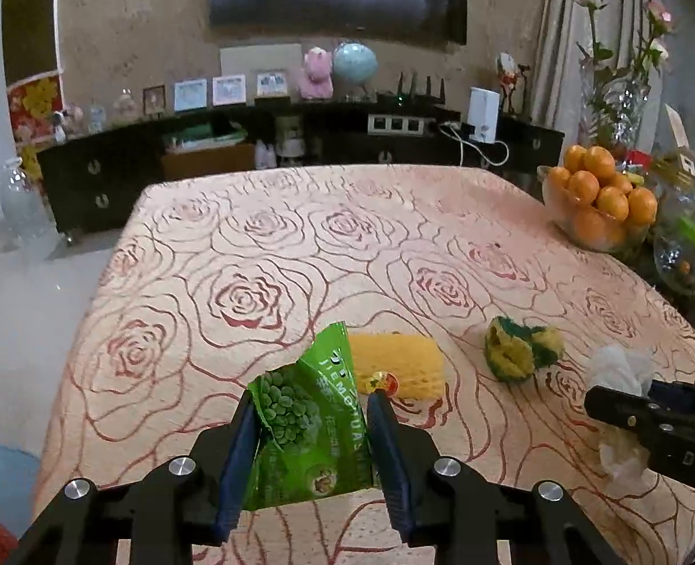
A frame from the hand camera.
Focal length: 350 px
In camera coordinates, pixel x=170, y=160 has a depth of 116.1 centimetres.
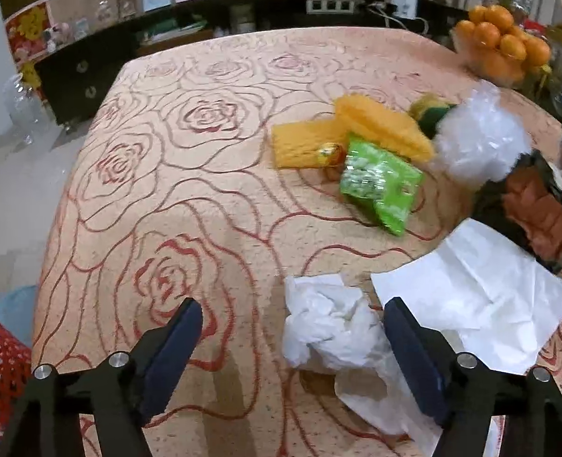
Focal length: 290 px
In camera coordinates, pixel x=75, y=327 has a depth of 12.8 centimetres.
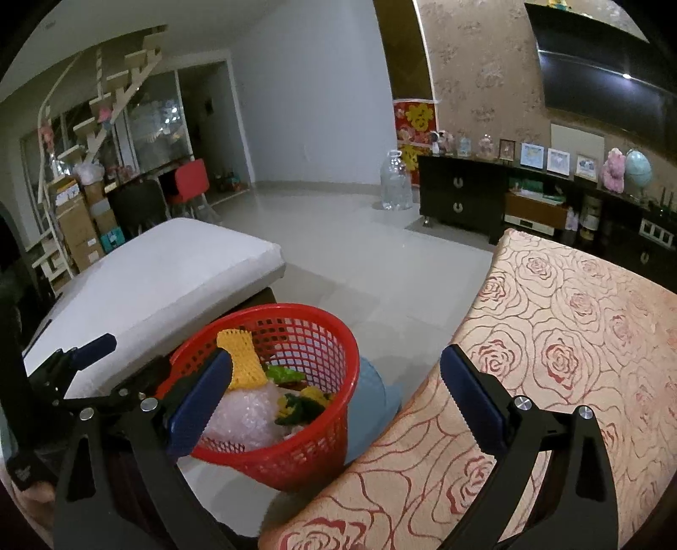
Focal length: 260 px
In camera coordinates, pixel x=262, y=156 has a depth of 304.9 centimetres.
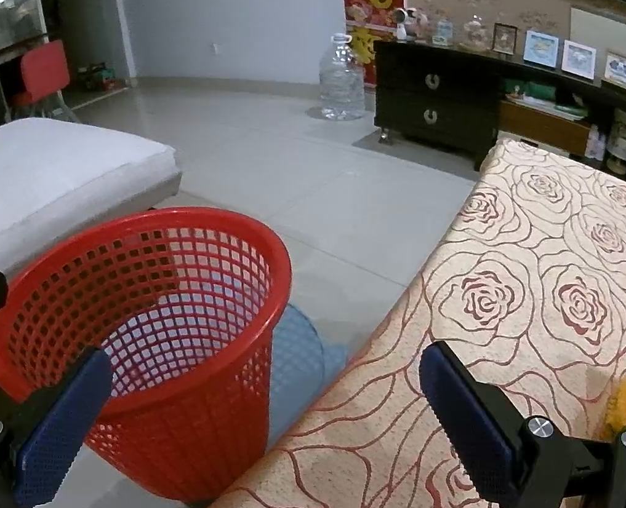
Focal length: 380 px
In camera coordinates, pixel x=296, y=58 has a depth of 205.7 centimetres.
